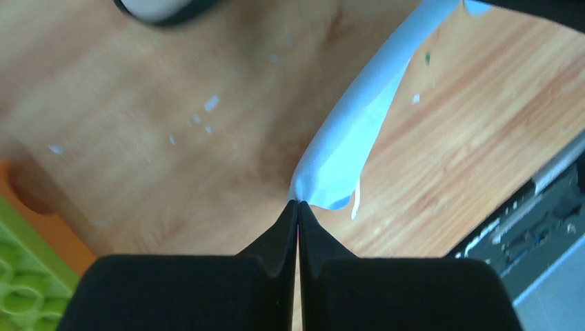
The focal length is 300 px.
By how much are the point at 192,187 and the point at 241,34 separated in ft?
0.265

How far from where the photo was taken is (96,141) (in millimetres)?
134

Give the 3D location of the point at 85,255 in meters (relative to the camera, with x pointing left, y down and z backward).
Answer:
(0.100, 0.041, -0.139)

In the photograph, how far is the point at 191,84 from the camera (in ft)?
0.462

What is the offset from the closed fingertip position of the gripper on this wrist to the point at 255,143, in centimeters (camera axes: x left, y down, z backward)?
(2.2, -3.2, -1.2)

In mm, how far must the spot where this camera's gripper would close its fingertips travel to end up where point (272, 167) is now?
31

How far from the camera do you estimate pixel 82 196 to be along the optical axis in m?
0.139

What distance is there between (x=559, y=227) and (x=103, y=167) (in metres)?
0.392

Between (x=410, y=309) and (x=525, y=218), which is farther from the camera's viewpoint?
(x=525, y=218)

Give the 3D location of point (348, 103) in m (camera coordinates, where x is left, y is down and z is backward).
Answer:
(-0.024, -0.030, -0.138)

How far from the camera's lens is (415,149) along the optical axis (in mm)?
202

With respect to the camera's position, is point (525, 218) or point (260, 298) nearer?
point (260, 298)

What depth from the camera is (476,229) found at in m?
0.258

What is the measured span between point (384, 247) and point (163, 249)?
0.496 ft

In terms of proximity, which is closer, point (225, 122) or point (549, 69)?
point (225, 122)

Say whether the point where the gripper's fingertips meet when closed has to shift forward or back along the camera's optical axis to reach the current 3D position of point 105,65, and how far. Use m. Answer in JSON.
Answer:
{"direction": "back", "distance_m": 0.023}

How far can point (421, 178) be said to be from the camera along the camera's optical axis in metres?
0.213

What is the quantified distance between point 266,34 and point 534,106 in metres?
0.221

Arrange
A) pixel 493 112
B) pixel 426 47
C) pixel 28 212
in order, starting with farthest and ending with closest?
pixel 493 112, pixel 426 47, pixel 28 212

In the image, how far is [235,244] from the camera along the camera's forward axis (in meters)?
0.177

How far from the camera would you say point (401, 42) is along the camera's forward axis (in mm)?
122

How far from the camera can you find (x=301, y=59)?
0.511ft

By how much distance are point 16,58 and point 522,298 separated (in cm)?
44.5

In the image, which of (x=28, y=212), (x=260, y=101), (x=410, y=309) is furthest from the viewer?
(x=260, y=101)

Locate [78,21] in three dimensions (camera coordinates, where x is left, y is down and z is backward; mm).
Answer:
(89, -60, -119)

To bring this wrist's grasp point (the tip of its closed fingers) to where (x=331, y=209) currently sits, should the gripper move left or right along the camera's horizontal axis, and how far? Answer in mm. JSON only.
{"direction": "right", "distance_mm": 21}
